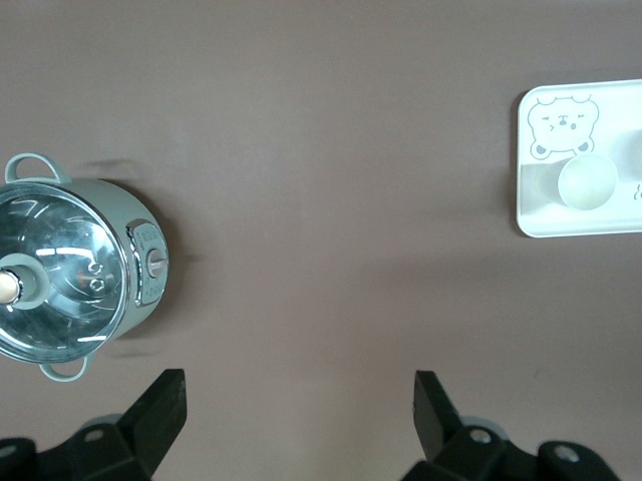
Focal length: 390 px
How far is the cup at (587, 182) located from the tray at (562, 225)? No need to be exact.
105 millimeters.
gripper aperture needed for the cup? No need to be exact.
75 millimeters.
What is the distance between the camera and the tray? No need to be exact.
589 millimeters.
